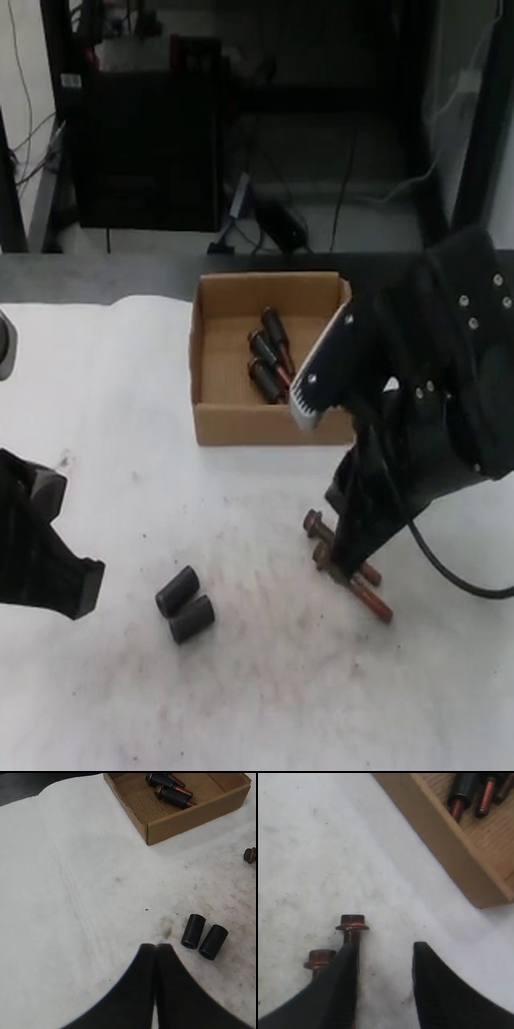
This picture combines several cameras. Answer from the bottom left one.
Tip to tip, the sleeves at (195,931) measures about 0.04 m.
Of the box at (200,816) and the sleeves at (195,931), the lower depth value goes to the sleeves.
